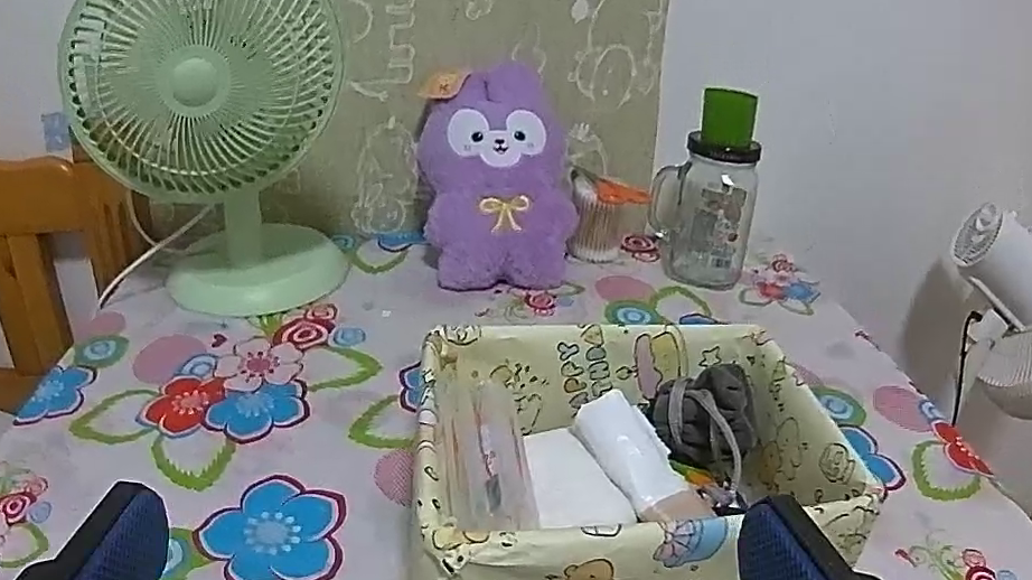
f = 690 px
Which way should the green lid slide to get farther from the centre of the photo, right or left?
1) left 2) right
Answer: 2
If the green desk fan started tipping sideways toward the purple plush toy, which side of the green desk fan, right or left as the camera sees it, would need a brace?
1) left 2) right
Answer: 2
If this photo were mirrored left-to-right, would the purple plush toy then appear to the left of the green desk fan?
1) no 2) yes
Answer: 2
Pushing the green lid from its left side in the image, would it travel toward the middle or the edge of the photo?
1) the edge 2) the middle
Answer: 1
